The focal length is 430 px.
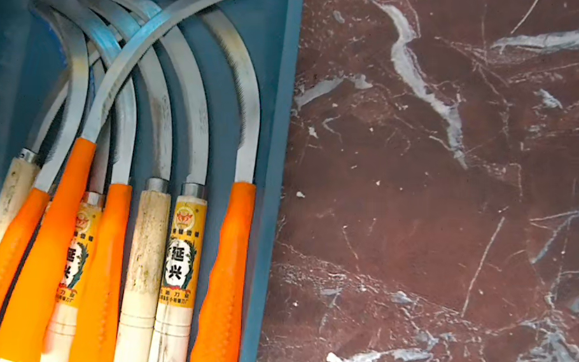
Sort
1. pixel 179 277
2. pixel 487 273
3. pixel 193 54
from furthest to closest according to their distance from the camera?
pixel 193 54 > pixel 487 273 > pixel 179 277

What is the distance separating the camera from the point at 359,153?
0.998 feet

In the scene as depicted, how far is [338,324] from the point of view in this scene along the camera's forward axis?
0.283 m

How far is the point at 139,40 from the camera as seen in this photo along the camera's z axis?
12.11 inches

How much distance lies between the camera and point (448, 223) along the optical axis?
0.964 ft

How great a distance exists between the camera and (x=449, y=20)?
12.55 inches

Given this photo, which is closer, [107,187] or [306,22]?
[107,187]

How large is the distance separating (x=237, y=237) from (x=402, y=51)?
158 millimetres

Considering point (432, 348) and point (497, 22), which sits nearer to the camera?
point (432, 348)

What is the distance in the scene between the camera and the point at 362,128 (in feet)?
1.008

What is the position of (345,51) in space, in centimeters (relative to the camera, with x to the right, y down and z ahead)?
(3.4, -8.0, 31.8)

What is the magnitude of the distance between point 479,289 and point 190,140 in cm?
20.1

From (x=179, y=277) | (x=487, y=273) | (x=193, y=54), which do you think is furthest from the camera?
(x=193, y=54)

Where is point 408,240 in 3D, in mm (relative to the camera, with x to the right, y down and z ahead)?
(72, 36, 292)

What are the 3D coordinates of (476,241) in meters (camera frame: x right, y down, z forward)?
(0.110, 0.036, 0.291)

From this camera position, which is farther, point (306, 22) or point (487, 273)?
point (306, 22)

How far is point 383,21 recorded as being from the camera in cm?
32.0

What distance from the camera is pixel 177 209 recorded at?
278 mm

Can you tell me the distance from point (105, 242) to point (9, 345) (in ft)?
0.283

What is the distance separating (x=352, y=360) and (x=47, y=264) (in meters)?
0.208

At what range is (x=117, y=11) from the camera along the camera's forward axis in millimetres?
315

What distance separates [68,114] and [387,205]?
9.01 inches

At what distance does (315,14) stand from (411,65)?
7.2 cm
